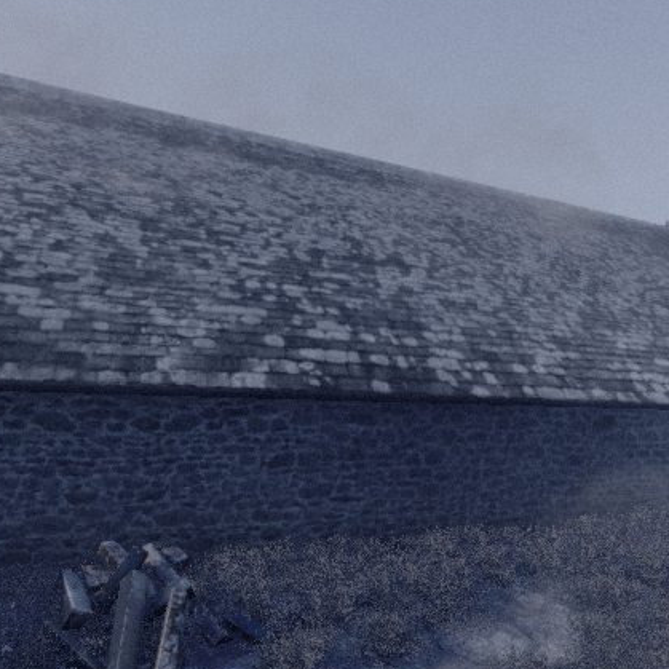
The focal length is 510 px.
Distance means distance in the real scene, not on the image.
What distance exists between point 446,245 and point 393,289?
3144 millimetres

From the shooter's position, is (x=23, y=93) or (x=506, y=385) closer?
(x=506, y=385)

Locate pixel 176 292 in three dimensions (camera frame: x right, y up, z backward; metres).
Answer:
(-2.65, 0.68, -8.90)

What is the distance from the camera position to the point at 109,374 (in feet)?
23.7

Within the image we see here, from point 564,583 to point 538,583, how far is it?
1.29ft

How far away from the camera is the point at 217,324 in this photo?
8571 millimetres

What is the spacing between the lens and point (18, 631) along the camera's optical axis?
5.63m

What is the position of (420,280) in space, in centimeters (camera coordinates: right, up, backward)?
(198, 119, -1148)

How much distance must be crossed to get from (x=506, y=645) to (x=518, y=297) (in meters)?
8.05

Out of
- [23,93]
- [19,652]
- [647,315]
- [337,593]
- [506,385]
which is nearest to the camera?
[19,652]

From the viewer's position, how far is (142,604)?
5832 mm

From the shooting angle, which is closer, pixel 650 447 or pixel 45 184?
pixel 45 184

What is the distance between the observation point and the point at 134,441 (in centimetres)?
742

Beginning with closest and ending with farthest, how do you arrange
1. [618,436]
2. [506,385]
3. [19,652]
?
[19,652]
[506,385]
[618,436]

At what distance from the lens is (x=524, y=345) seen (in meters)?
10.8

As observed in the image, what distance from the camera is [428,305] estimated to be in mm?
10796

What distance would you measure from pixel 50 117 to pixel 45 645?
11.2m

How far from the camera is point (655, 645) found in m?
5.55

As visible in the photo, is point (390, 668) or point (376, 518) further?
point (376, 518)

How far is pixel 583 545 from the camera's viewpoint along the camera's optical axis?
8.93 m

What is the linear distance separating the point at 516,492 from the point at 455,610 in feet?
12.2

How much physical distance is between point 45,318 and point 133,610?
4.29 m

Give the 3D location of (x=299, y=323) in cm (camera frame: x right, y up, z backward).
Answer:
(-60, 17, -917)
